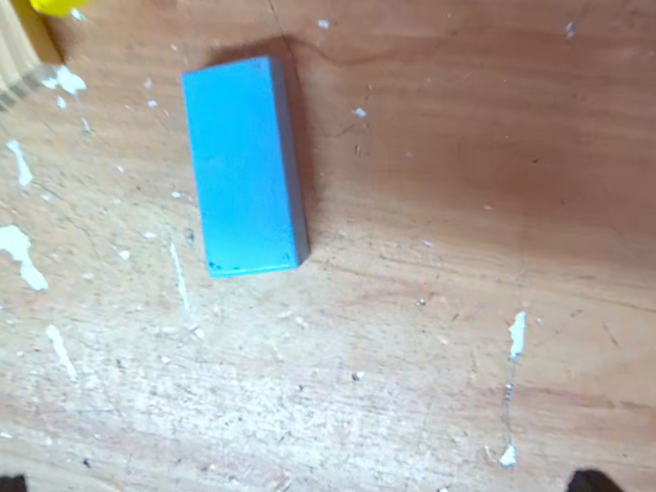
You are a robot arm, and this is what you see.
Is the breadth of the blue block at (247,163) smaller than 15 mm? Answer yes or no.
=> no
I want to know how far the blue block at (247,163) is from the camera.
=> 18 cm from the camera.
